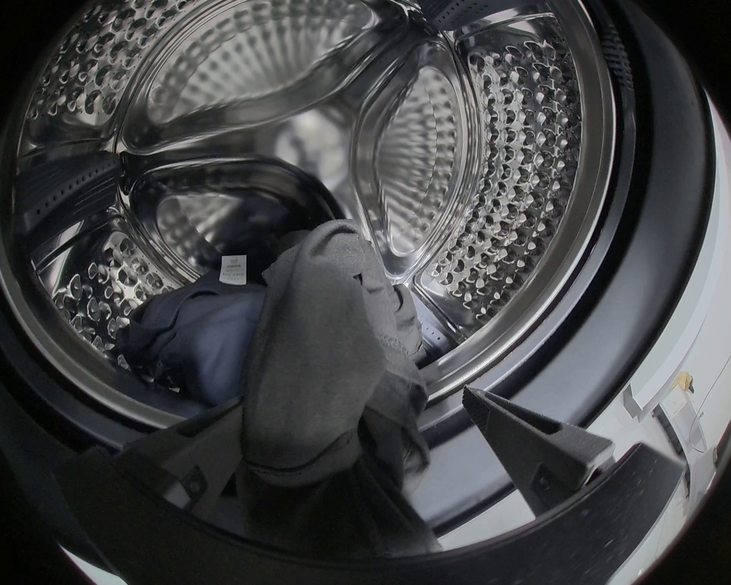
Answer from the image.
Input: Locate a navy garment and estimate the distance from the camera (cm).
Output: <191, 335>, 10.7 centimetres
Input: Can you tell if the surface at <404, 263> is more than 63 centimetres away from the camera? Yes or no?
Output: no
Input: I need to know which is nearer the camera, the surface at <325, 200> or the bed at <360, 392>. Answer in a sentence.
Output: I'd need a view that shows the bed, and this one doesn't.
